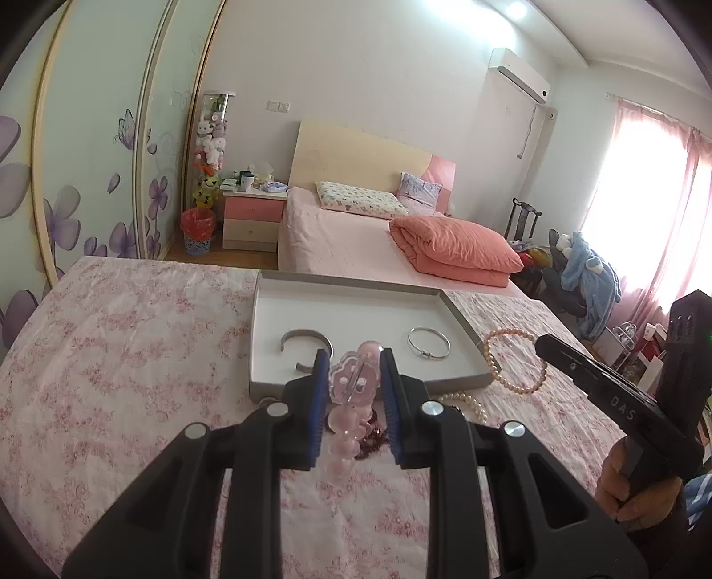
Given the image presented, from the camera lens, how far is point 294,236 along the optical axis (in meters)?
1.429

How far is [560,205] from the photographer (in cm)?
223.6

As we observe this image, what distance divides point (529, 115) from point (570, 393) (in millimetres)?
3269

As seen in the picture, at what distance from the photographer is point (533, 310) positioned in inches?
24.85

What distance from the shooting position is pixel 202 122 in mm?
1435

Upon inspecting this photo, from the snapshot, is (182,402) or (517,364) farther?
(517,364)

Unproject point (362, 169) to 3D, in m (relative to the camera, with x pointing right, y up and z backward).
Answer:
(0.063, 1.009, -2.118)

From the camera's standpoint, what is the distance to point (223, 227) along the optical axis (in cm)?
192.1

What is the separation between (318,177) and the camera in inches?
81.20

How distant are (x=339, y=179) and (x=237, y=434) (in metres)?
2.265

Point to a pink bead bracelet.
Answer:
(343,428)

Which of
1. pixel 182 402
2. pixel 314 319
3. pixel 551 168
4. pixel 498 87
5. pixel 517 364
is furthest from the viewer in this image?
pixel 551 168

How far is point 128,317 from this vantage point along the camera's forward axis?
0.893 ft

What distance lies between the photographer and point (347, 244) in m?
1.408

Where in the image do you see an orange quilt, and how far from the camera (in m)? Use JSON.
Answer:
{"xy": [454, 245], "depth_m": 1.302}

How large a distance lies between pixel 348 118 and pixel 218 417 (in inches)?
89.58

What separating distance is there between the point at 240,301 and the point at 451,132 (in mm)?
2578

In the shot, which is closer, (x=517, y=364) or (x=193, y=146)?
(x=517, y=364)

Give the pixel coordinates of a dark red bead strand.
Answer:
[374, 439]

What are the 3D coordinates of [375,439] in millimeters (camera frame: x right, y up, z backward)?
(21, -150, -246)

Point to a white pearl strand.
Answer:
(468,399)
